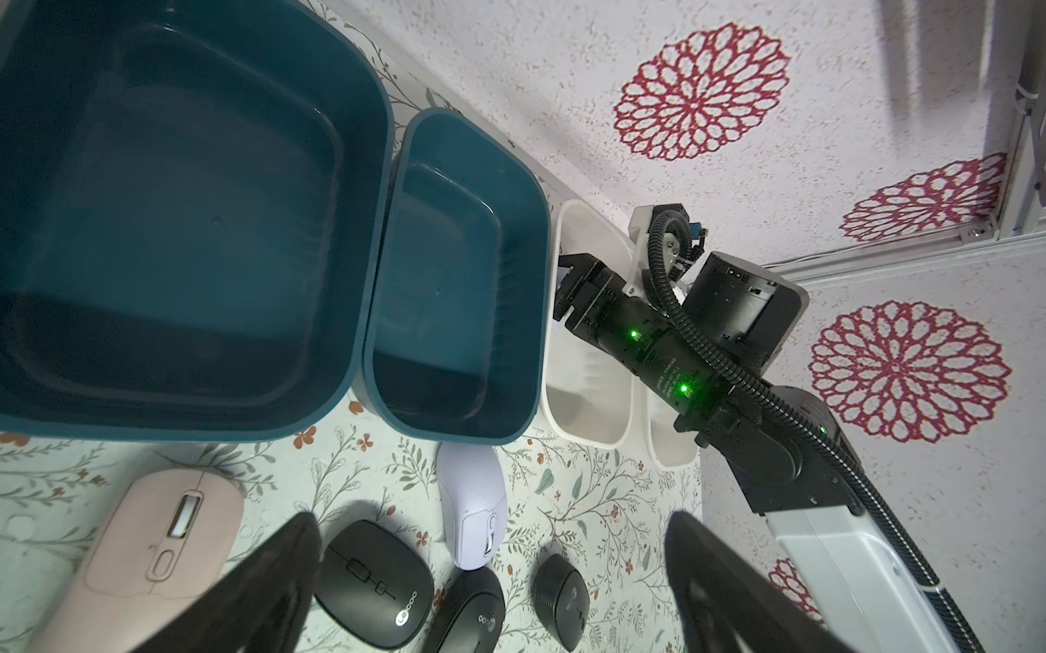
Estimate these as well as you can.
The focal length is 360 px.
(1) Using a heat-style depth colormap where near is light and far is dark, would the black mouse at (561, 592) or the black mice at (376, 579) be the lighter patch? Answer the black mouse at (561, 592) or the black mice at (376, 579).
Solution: the black mice
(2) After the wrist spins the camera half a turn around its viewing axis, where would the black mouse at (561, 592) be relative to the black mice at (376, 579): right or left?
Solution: left
